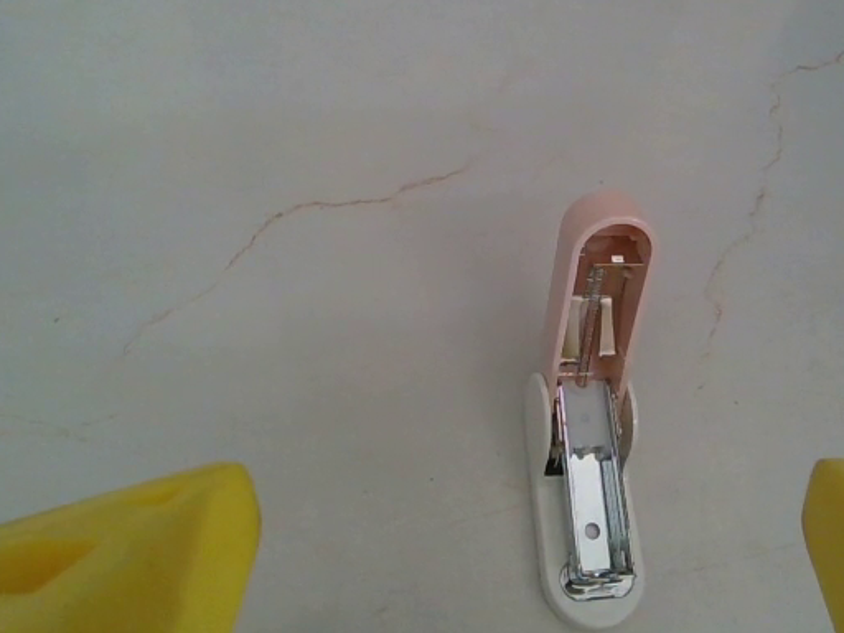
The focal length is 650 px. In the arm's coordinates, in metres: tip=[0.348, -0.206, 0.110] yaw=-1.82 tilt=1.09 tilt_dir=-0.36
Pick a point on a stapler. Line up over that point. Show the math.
Stapler: pixel (595, 483)
Spot straight below the gripper: (461, 594)
Gap right in the image ≈ 0.034 m
Gap up in the image ≈ 0.026 m
Image right, in the arm's axes = (cos(yaw), sin(yaw)) = (cos(-1.82), sin(-1.82)) = (-0.247, -0.969)
Image up, in the arm's axes = (-sin(yaw), cos(yaw)) = (0.969, -0.247)
Move = gap right × image right + gap up × image up = 0.034 × (-0.247, -0.969) + 0.026 × (0.969, -0.247) = (0.017, -0.039) m
Target = tip + move = (0.348, -0.206) + (0.017, -0.039) = (0.365, -0.245) m
Length of the move = √(0.017² + (-0.039)²) = 0.043 m
Lined up to begin with (within 0.02 m)? 0.043 ≥ 0.02, so no
